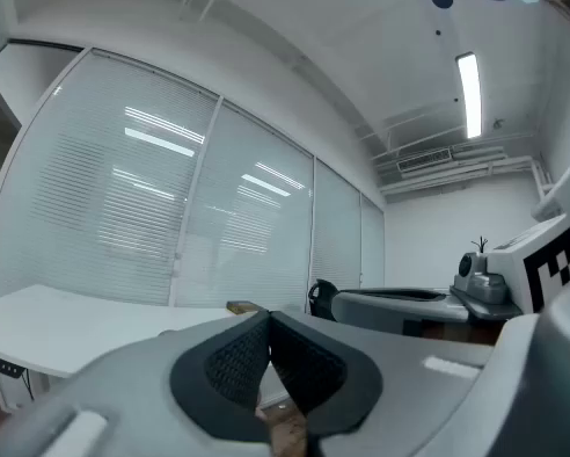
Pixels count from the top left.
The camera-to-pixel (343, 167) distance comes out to 2.09 m.
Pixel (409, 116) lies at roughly 1.99 m from the camera.
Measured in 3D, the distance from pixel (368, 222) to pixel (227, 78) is 2.44 m.
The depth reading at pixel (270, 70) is 1.40 m.
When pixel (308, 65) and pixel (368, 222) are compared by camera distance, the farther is pixel (368, 222).
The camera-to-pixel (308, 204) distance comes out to 1.54 m.
